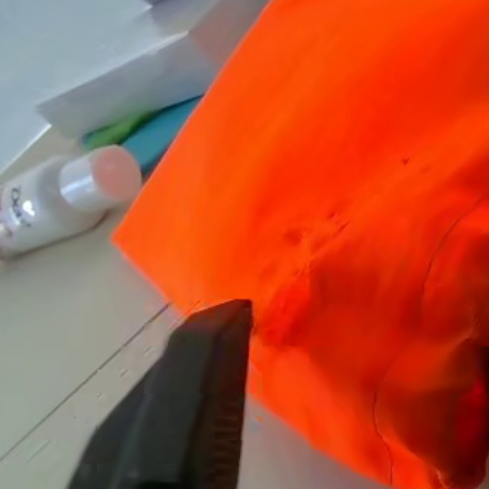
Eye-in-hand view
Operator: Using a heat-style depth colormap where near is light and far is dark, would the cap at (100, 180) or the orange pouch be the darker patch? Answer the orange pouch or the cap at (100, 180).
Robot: the cap
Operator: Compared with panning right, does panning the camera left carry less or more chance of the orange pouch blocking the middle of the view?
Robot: less
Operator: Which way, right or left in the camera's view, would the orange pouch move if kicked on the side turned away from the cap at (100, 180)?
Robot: left
